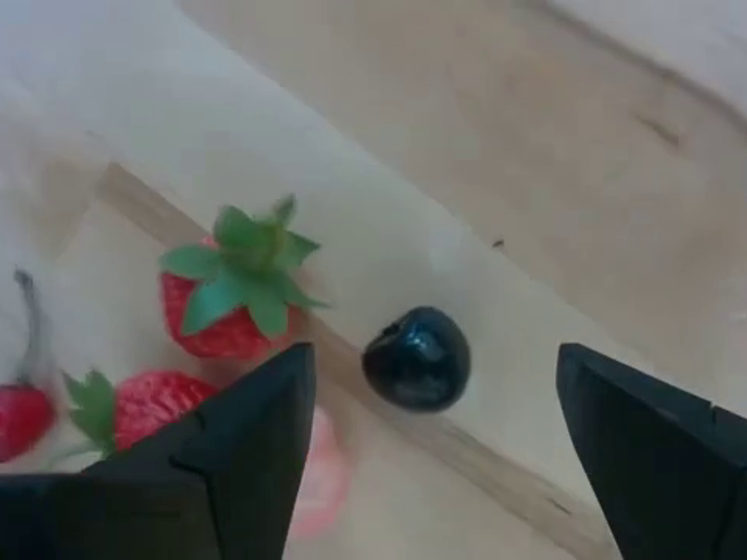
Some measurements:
0.04 m wide hole, the small glossy black fruit pass or not
Yep.
For this image, determine the depth of the small glossy black fruit. (Unit: m) A rough figure will do.
Around 0.12 m.
How far away does the strawberry at (234, 297) sit from the point where this was shot? (Unit: m) A rough figure will do.
Around 0.11 m.
Quick check: how far is the small glossy black fruit at (416, 358) from the strawberry at (234, 297)? (Unit: m) A rough figure will do.
Around 0.04 m.
